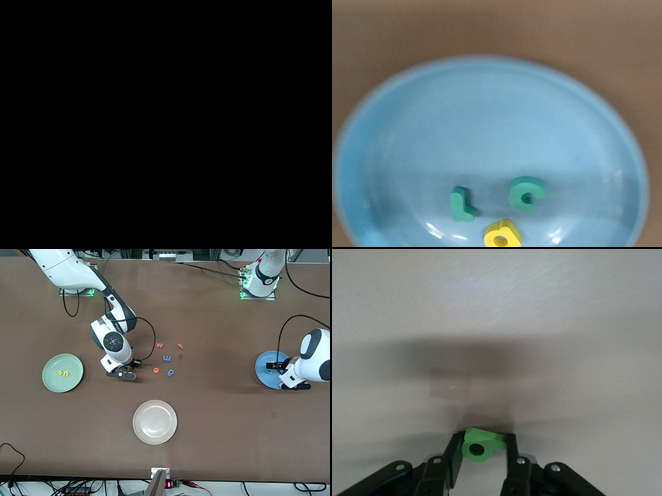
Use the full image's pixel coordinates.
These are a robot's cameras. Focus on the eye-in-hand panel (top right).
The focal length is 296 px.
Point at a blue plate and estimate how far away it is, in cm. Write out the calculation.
Position in the image: (377, 137)
Edge pixels: (332, 185), (647, 185)
Size in pixels = 647 - 332 = 315 px
Actual size ≈ 19.8 cm
Depth = focal length × actual size / size in pixels = 296 × 19.8 / 315 = 18.6 cm
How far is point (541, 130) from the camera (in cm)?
18.8
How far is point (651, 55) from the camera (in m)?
0.17
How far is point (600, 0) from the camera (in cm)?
15.6
